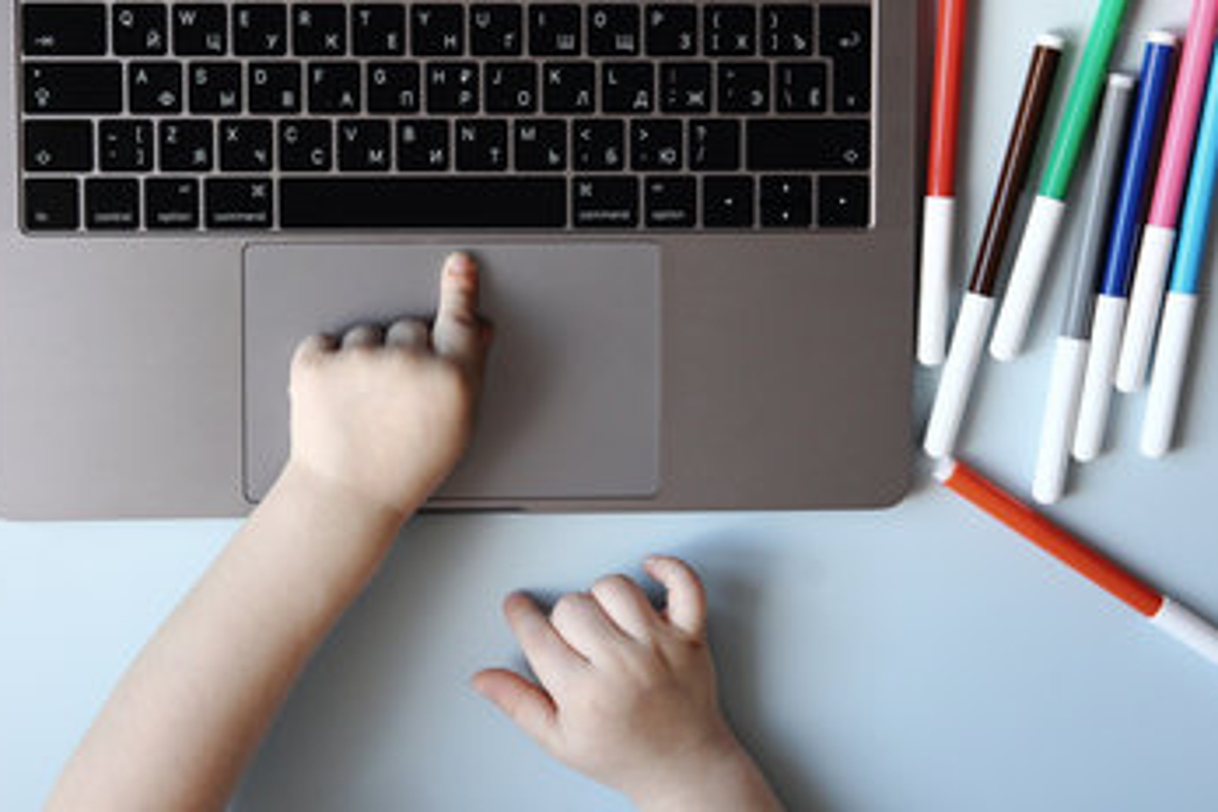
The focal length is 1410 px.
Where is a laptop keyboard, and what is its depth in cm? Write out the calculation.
Location: (446, 75)
Endpoints: (19, 75), (866, 75)
Size in pixels = 866 - 19 = 847 px
True size: about 27.3 cm
Distance from the camera = focal length * true size / size in pixels = 1410 * 27.3 / 847 = 45.4 cm
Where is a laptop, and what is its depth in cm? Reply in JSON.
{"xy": [446, 117], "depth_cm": 45.5}
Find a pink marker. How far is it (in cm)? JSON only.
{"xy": [1170, 180], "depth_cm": 47.8}
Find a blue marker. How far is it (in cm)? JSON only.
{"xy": [1191, 250], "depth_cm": 48.0}
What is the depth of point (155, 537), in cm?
48.1
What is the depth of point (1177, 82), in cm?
48.4
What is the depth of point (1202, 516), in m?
0.498
